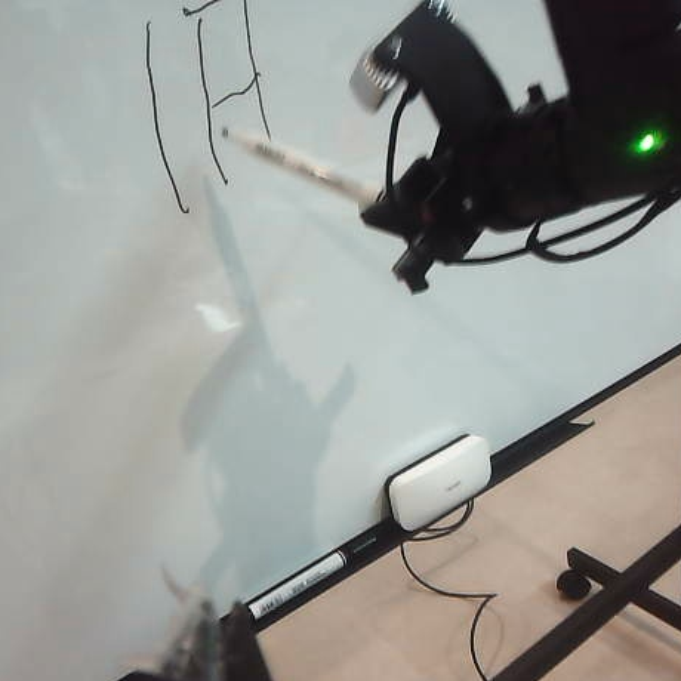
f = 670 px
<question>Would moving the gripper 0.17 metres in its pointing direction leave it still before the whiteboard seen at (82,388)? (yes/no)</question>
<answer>Yes</answer>
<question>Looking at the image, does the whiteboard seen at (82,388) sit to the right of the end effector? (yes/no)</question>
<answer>No</answer>
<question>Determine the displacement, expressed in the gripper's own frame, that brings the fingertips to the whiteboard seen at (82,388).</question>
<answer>Left 0.148 metres, down 0.190 metres, forward 0.370 metres</answer>
